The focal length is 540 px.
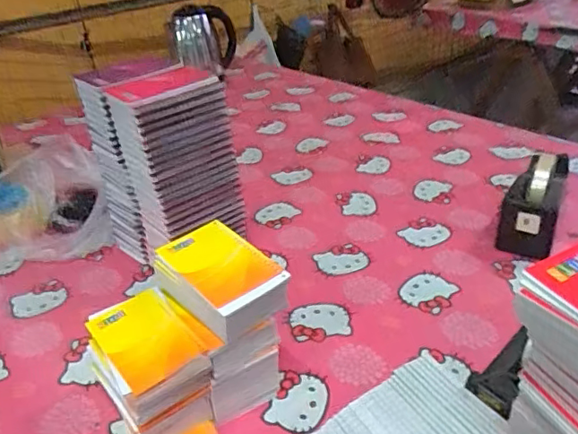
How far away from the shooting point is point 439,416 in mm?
497

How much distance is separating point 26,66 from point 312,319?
1205 mm

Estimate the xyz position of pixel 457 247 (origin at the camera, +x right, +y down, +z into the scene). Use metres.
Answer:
(0.264, 0.048, 0.845)

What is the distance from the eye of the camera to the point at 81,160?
1075 mm

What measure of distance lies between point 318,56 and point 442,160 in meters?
1.11

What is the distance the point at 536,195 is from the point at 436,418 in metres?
0.45

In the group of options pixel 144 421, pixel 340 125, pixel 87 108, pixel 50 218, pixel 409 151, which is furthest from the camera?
pixel 340 125

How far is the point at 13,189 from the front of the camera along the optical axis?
3.197 ft

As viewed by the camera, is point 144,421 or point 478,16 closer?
point 144,421

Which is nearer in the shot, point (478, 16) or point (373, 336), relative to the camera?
point (373, 336)

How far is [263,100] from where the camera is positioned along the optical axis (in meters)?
1.52

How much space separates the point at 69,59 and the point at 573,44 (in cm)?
166.5

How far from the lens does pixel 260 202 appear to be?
1021mm

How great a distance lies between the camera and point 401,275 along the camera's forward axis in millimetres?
796

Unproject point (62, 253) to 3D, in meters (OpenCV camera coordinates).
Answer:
(-0.373, 0.060, 0.896)

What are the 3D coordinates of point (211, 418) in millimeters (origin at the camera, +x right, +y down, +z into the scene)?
(-83, 217, 585)

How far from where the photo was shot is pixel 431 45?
2623 mm

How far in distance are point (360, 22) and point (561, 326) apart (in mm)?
2142

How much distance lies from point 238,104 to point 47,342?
3.015 feet

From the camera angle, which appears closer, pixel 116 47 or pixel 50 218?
pixel 50 218

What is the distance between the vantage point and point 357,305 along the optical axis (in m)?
0.75

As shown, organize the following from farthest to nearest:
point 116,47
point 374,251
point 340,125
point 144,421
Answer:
1. point 116,47
2. point 340,125
3. point 374,251
4. point 144,421

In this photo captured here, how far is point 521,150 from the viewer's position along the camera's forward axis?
1.08 m
